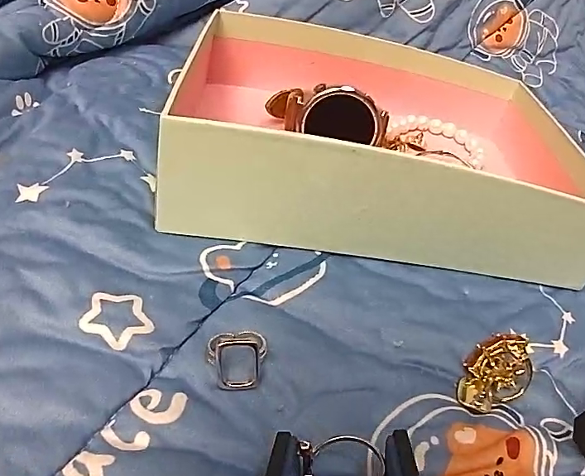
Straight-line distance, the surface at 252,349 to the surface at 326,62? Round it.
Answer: 0.20 metres
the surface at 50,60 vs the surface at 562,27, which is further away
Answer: the surface at 562,27
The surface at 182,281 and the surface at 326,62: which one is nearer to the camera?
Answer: the surface at 182,281
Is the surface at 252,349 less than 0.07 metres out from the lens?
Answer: no
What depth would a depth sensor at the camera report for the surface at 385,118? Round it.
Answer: 0.25 metres
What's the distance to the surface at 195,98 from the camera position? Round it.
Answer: 0.25 metres
